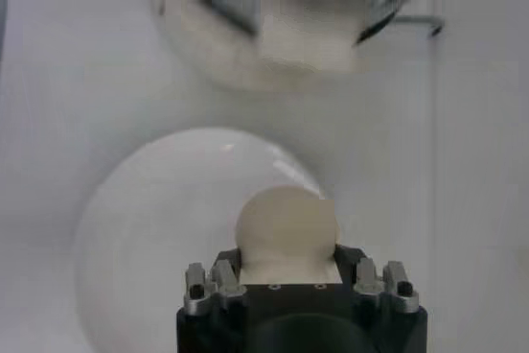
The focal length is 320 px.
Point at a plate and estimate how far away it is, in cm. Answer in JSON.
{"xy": [140, 240], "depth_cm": 36.2}
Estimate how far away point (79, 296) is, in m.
0.331
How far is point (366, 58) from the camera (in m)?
0.486
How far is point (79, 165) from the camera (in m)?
0.355
